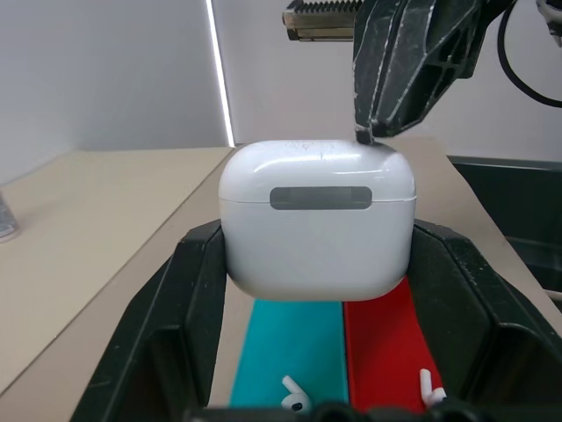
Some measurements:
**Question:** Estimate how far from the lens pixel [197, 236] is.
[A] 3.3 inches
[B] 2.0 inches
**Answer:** [A]

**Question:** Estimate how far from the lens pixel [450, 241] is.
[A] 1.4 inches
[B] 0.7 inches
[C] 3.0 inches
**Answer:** [C]

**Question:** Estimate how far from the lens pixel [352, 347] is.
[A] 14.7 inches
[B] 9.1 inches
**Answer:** [B]

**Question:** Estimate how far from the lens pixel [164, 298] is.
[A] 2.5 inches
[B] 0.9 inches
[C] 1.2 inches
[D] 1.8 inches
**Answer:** [A]

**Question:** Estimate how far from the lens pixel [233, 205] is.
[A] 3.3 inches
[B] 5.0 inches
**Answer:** [A]

